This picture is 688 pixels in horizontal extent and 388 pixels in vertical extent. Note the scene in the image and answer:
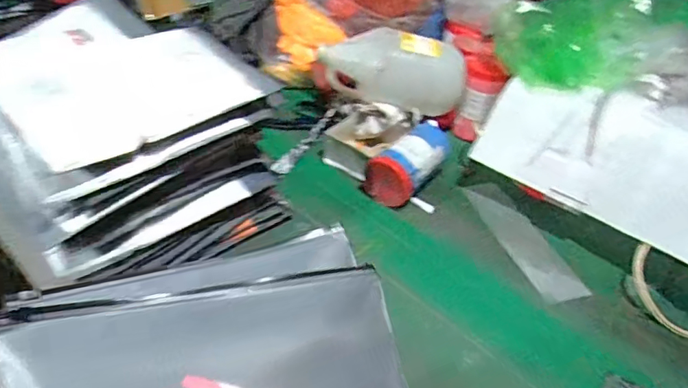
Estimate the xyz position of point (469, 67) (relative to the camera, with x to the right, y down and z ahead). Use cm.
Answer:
(25.7, -25.9, 103.4)

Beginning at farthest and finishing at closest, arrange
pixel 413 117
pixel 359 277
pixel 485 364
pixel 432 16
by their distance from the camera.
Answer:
1. pixel 432 16
2. pixel 413 117
3. pixel 485 364
4. pixel 359 277

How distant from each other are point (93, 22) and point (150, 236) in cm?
48.7

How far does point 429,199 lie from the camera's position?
37.05 inches

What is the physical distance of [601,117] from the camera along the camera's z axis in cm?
83.3

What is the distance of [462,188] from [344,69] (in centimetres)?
33.4

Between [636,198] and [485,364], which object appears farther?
[636,198]

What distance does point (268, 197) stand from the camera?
86.3cm

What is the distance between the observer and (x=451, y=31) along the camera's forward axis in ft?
3.79

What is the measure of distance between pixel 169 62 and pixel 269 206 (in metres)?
0.28

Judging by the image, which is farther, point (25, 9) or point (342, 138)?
point (25, 9)

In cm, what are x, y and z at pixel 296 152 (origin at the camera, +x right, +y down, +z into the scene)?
(-9.6, -8.4, 102.6)

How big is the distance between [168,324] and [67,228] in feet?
1.25

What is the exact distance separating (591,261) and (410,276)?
12.38 inches

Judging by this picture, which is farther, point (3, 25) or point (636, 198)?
point (3, 25)

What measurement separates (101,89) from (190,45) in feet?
0.55

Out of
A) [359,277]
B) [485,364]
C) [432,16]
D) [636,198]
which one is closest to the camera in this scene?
[359,277]

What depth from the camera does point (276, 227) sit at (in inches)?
33.78

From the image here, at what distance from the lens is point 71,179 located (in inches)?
24.10

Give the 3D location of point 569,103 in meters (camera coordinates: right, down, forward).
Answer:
(0.379, -0.152, 0.849)

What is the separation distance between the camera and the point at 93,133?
64.1 centimetres

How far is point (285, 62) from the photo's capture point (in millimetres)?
1198

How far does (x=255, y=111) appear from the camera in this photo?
2.443 feet
